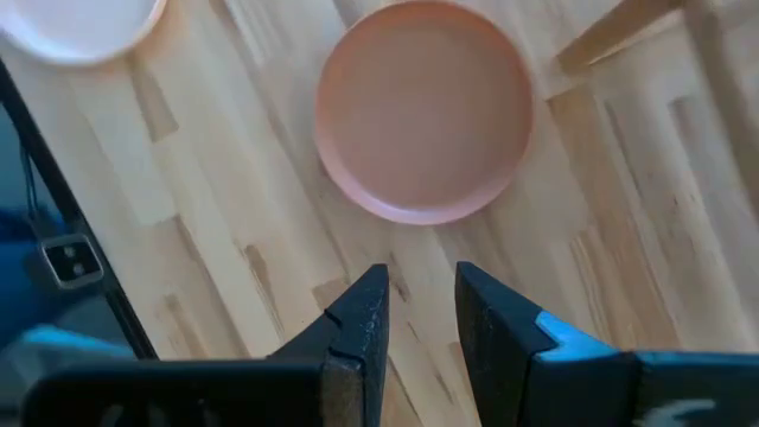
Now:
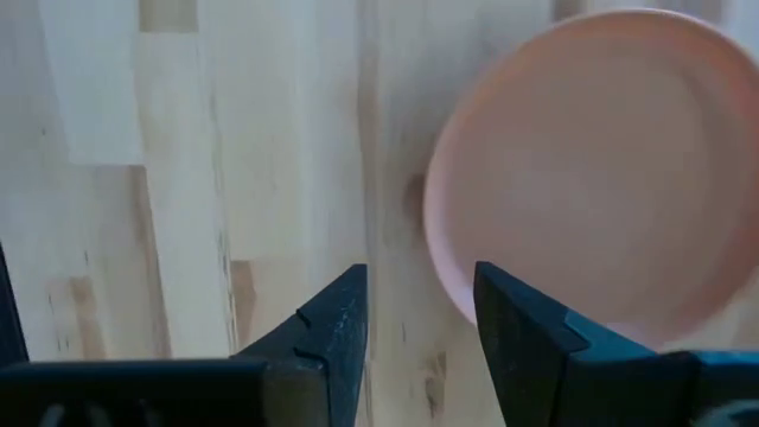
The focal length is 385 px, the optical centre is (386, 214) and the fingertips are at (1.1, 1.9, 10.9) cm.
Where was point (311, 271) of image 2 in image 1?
[288, 233]
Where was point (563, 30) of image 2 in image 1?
[355, 30]
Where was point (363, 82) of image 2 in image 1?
[270, 115]
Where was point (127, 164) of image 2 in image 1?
[170, 216]
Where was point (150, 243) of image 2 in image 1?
[198, 259]
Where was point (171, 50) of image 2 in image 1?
[171, 145]
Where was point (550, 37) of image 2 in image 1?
[350, 37]
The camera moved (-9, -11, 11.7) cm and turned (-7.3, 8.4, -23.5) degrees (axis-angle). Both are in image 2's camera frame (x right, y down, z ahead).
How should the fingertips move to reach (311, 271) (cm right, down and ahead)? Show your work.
In image 1: (288, 233)
Lens distortion: small
With the camera's turn undone = (288, 233) rotated by (7.3, -8.4, 23.5) degrees = (236, 130)
Shift in y = 130 − 271 = -141 px
Pixels from centre = 130 − 214 = -84 px
Depth = (focal length × move down − pixels from centre × move ahead) ÷ shift = (385 × (-11) − (-84) × 11.7) ÷ (-141) = (-4235 − (-982.8)) ÷ (-141) = -3252.2 ÷ (-141) = 23.1 cm
Right of the camera = (x − centre x) × depth ÷ focal length = (311 − 386) × 23.1 ÷ 385 = -4.5 cm
Down from the camera = (y − centre y) × depth ÷ focal length = (271 − 214) × 23.1 ÷ 385 = 3.4 cm
Offset = (right, down, depth) − fingertips = (-4.5, 3.4, 23.1) − (1.1, 1.9, 10.9) = (-5.6, 1.5, 12.2) cm
Would the fingertips close on that exact spot? no
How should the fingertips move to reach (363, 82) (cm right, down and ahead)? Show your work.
In image 1: (270, 115)
Lens distortion: small
With the camera's turn undone = (270, 115) rotated by (7.3, -8.4, 23.5) degrees = (265, 0)
Shift in x = 265 − 363 = -98 px
Pixels from centre = 265 − 386 = -121 px
Depth = (focal length × move right − pixels from centre × move ahead) ÷ shift = (385 × (-9) − (-121) × 11.7) ÷ (-98) = (-3465 − (-1415.7)) ÷ (-98) = -2049.3 ÷ (-98) = 20.9 cm
Right of the camera = (x − centre x) × depth ÷ focal length = (363 − 386) × 20.9 ÷ 385 = -1.2 cm
Down from the camera = (y − centre y) × depth ÷ focal length = (82 − 214) × 20.9 ÷ 385 = -7.2 cm
Offset = (right, down, depth) − fingertips = (-1.2, -7.2, 20.9) − (1.1, 1.9, 10.9) = (-2.3, -9.1, 10.0) cm
Would the fingertips close on that exact spot? no
